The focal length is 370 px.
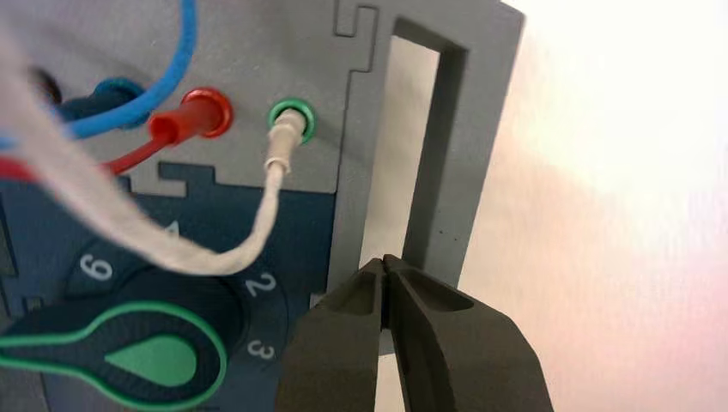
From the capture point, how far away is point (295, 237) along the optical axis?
0.387 feet

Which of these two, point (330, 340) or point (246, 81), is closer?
point (330, 340)

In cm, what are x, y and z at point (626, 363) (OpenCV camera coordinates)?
(15.8, 9.2, 21.4)

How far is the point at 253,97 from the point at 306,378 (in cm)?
7.5

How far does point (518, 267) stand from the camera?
0.632ft

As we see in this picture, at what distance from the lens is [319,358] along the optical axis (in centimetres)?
7.1

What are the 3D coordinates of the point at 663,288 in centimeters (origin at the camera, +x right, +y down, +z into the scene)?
(16.6, 4.4, 19.7)

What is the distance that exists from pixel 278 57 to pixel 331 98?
1.8 cm

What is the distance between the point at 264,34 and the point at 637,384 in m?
0.276

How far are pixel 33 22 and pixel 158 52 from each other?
30 millimetres

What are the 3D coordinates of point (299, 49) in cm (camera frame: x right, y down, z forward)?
(-1.6, -4.4, 10.1)

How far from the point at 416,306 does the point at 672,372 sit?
0.227 metres

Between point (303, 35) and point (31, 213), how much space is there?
96 mm

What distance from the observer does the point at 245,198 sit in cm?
11.3

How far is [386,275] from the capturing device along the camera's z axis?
0.122 metres

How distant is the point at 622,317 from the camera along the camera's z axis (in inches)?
8.00

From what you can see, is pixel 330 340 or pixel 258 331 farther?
pixel 258 331

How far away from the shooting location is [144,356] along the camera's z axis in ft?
0.328

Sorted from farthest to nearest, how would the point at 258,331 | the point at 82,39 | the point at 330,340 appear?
the point at 258,331 → the point at 82,39 → the point at 330,340

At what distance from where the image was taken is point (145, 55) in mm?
99

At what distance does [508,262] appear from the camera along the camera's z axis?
0.628 feet

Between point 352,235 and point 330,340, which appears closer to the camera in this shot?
point 330,340

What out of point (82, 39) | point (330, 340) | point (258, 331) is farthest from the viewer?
point (258, 331)
